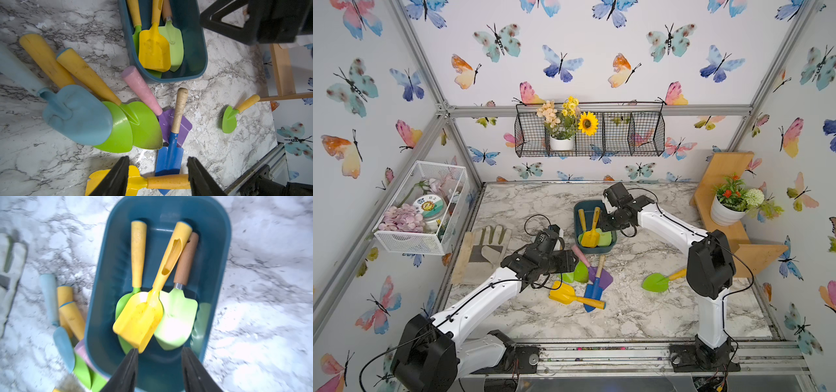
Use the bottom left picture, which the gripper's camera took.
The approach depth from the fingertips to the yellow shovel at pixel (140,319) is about 8.8 centimeters.
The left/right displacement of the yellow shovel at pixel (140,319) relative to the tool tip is 3.0 centimeters to the left.
